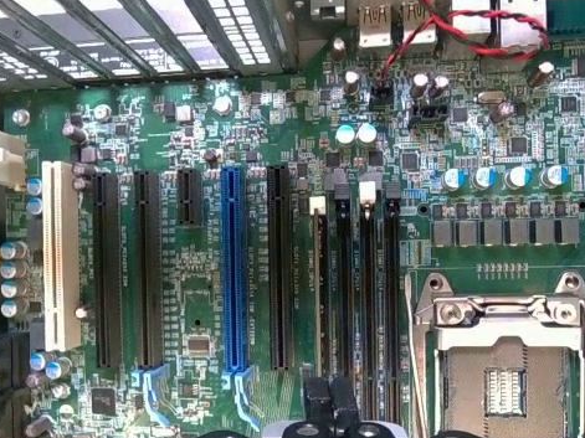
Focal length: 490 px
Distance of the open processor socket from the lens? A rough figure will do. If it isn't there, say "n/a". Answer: 203 millimetres
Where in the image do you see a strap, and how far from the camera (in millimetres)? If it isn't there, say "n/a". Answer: n/a
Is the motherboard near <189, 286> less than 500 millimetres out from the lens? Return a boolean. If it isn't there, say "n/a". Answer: true
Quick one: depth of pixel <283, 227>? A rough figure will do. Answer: 210 millimetres
